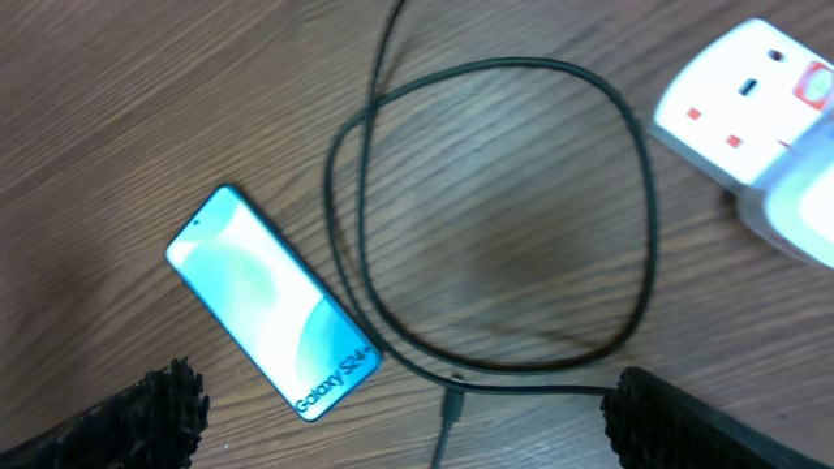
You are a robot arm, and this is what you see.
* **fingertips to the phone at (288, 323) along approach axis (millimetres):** 154
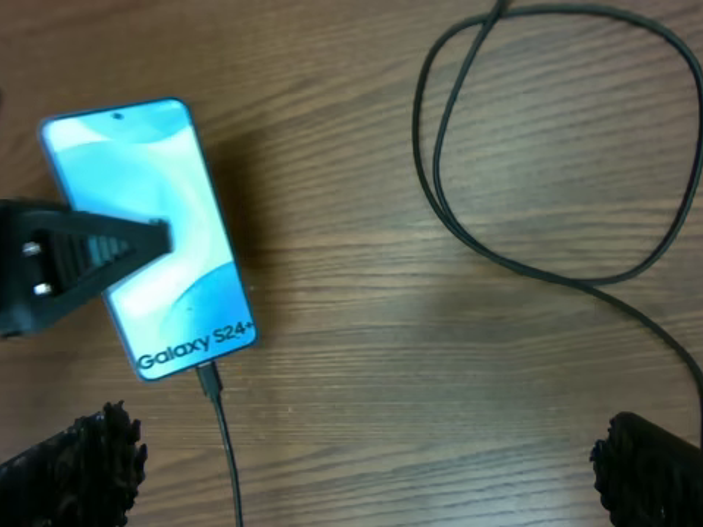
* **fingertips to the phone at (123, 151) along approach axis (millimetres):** 191
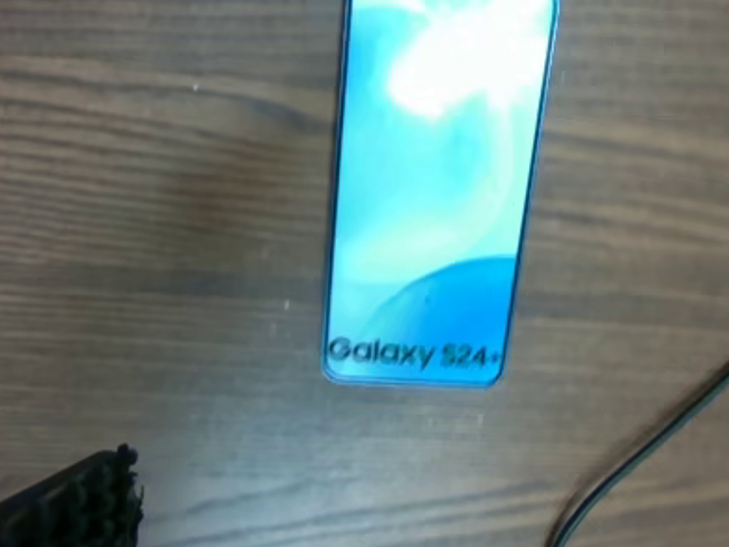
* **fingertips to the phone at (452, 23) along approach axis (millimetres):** 160
